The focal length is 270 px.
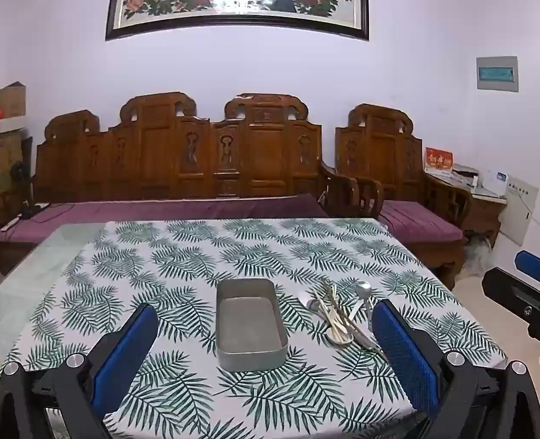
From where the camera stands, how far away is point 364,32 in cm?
142.6

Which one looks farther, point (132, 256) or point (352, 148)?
point (352, 148)

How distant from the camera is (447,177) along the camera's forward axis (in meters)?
1.646

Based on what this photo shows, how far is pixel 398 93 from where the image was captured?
1.602 meters

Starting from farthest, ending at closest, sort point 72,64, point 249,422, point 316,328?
point 72,64 > point 316,328 > point 249,422

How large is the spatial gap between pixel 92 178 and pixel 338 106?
173.6 cm

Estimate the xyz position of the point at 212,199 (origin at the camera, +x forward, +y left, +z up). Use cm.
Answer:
(155.4, 34.2, 12.1)

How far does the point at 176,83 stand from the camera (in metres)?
1.465

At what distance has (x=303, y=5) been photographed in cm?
133.3

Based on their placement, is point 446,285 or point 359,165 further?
point 359,165

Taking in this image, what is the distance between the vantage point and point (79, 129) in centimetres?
142.5

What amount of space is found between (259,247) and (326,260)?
0.211 metres

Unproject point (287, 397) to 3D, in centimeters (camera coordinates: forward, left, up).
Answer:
(35.3, -2.9, -28.4)

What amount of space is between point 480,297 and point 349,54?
1.855 meters

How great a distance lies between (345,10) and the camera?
135.1cm

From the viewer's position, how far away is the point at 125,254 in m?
0.732

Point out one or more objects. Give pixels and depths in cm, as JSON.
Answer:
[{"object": "leaf-print cloth", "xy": [179, 262], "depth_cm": 71.0}]

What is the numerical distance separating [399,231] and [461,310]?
0.702 metres
